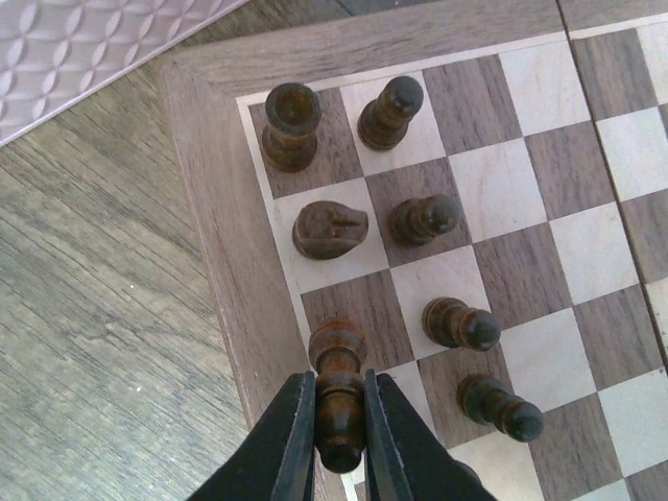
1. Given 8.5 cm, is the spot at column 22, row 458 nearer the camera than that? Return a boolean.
false
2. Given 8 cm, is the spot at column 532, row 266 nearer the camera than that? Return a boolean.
false
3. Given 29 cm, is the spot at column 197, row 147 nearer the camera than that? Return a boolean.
true
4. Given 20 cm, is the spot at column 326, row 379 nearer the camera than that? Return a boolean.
true
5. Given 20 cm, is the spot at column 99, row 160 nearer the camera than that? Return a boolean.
true
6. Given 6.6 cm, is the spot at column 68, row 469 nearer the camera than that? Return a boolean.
false
